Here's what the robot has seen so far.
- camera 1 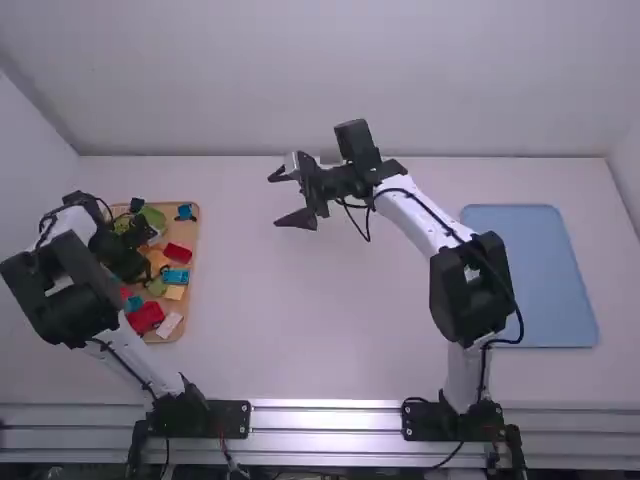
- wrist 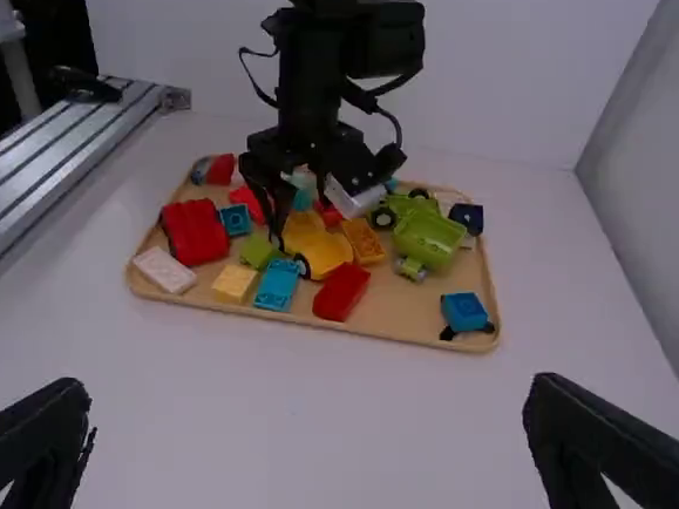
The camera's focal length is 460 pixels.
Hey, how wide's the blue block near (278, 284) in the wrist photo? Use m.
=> around 0.036 m
